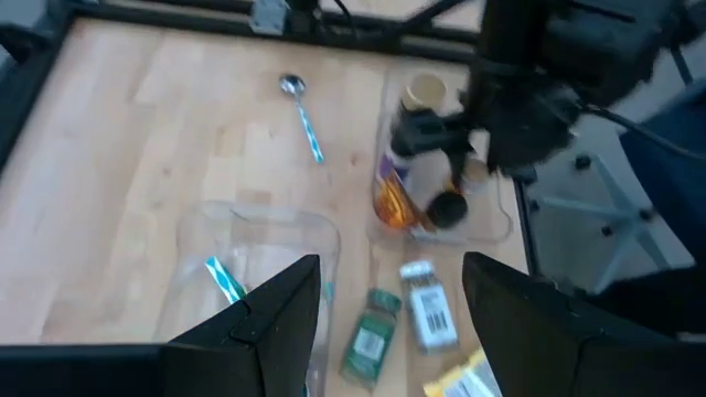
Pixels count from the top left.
**Question:** depth of pixel x=131, y=21
A rough figure will do. Say it as you would aloud.
**Answer:** fifty-eight centimetres

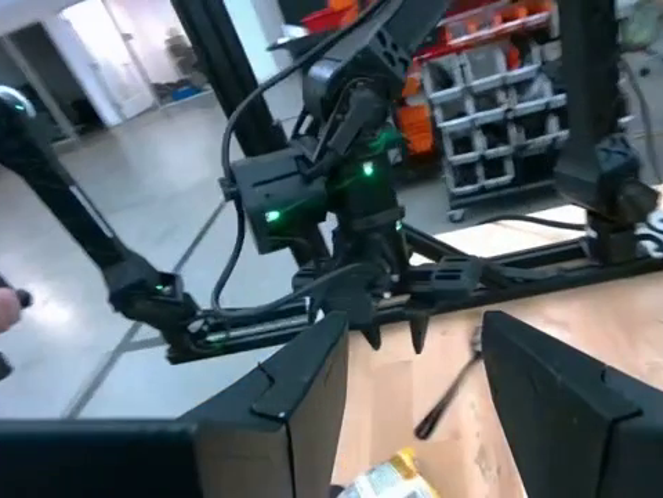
**Question:** depth of pixel x=111, y=68
A rough figure will do. Say it as you would aloud.
**Answer:** five hundred twenty-two centimetres

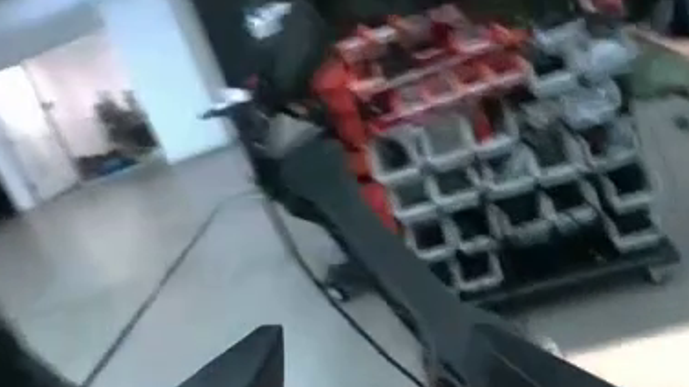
**Question:** depth of pixel x=301, y=292
A rough figure will do. Say it as you would aloud.
**Answer:** two hundred eighty-five centimetres

